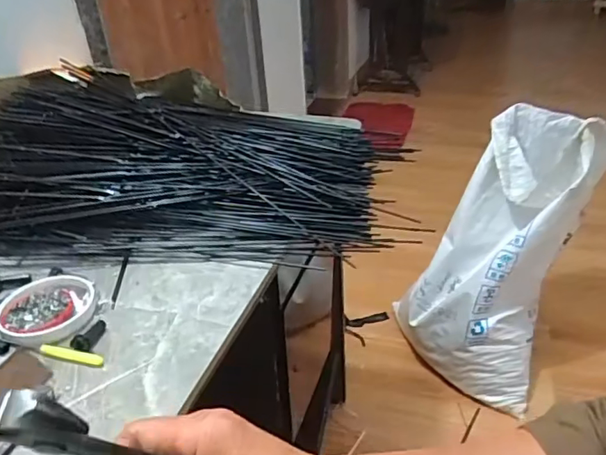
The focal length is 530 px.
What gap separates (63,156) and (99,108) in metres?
0.10

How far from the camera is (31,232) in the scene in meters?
0.65

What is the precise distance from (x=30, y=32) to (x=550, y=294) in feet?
5.77

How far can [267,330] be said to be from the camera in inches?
33.14

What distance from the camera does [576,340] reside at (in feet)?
5.43

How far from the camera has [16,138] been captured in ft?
2.53

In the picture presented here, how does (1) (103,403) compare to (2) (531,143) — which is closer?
(1) (103,403)

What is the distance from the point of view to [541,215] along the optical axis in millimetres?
1256

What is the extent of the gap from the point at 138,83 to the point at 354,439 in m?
1.00

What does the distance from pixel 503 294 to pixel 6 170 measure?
3.637 feet

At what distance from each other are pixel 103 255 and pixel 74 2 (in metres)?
0.79

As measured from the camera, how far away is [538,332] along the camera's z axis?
1690mm

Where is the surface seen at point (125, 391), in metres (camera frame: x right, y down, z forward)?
(-0.151, 0.139, 0.459)

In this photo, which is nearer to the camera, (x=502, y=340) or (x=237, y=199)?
(x=237, y=199)

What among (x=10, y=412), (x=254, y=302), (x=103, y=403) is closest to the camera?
(x=10, y=412)

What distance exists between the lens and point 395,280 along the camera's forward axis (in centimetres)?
182.9

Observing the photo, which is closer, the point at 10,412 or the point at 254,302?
the point at 10,412

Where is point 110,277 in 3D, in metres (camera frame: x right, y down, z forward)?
(-0.212, 0.055, 0.598)

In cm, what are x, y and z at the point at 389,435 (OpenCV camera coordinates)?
(21.8, 52.3, 133.7)

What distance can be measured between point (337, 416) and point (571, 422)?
3.609ft

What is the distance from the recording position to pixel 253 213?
669 millimetres

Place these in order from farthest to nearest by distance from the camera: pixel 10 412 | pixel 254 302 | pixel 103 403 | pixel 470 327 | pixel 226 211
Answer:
pixel 470 327
pixel 226 211
pixel 254 302
pixel 103 403
pixel 10 412

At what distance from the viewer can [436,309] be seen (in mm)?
1395
